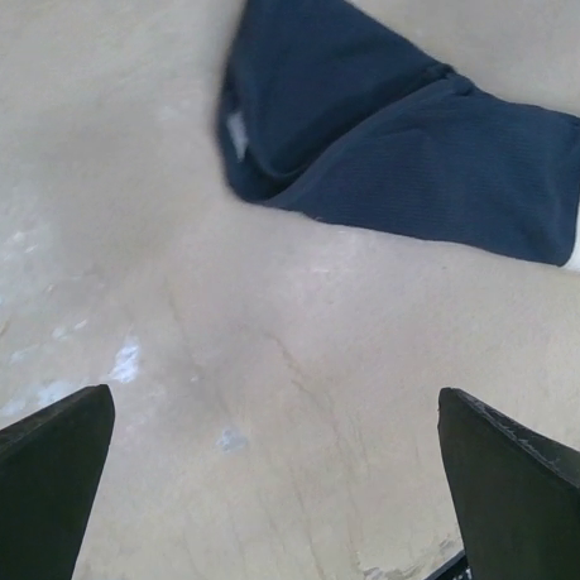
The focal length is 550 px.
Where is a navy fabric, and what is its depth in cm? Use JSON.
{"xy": [384, 151], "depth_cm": 25.1}
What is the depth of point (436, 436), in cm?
33.4
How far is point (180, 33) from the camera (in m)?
0.23
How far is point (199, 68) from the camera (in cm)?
23.4
